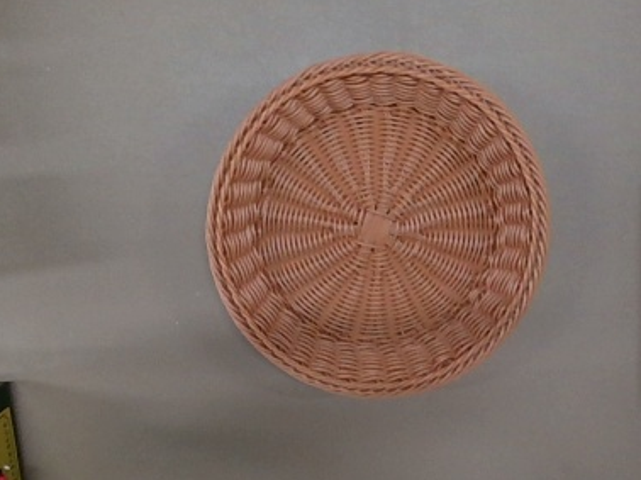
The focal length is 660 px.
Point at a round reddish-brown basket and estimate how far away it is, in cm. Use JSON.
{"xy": [379, 216], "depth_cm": 60.1}
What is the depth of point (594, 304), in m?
0.635
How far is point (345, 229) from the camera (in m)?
0.605
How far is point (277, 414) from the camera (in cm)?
65.4
